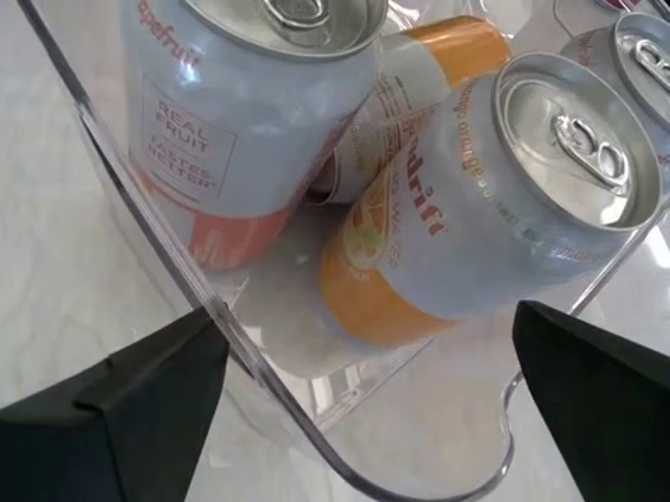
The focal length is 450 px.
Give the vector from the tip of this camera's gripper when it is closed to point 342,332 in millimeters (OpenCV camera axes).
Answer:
(-7, 19, 99)

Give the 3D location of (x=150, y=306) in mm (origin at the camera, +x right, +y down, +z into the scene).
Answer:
(-76, 23, 184)

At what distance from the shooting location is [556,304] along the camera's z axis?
0.264 meters

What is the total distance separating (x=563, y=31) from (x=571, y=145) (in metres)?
0.353

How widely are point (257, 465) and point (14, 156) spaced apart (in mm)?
162

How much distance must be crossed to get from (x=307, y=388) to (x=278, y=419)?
0.018 m

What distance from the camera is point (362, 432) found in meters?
0.196

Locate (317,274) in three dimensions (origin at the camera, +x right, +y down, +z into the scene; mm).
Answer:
(-8, 11, 212)

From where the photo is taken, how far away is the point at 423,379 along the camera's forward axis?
0.708 ft

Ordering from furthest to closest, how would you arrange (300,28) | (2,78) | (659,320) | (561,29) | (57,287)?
(561,29)
(659,320)
(2,78)
(57,287)
(300,28)

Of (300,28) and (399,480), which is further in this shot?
(399,480)

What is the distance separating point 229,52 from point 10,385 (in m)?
0.143

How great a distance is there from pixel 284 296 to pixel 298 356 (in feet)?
0.091

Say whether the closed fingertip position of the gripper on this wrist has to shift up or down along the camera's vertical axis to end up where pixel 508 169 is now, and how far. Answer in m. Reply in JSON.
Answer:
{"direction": "up", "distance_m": 0.037}

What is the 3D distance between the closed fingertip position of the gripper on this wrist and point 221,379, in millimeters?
39

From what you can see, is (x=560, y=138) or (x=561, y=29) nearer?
(x=560, y=138)

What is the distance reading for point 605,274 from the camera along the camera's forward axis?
28.9cm

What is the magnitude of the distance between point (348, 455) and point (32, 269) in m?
0.147

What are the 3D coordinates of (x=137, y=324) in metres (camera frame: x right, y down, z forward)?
(-0.079, 0.029, 0.180)

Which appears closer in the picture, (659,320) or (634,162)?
(634,162)

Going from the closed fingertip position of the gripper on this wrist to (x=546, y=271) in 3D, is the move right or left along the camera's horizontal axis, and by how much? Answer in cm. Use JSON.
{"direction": "right", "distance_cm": 4.2}

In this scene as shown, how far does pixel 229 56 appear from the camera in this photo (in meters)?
0.096

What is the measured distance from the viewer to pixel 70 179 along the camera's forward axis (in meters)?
0.192

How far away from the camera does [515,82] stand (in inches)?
4.44

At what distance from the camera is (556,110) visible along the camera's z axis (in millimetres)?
114

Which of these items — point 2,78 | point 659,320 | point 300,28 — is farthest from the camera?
point 659,320

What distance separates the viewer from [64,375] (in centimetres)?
16.5
